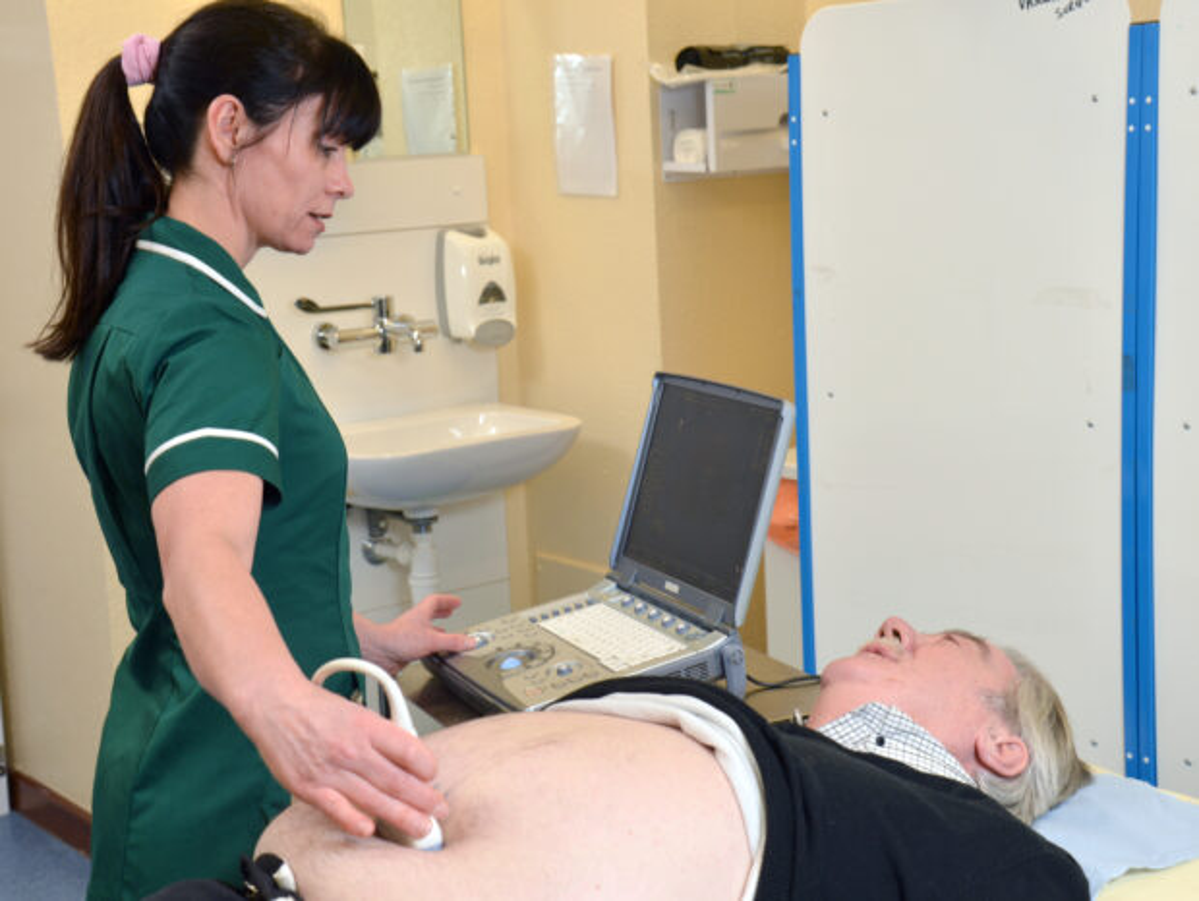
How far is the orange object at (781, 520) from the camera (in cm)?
297.3
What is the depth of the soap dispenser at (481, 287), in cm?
332.4
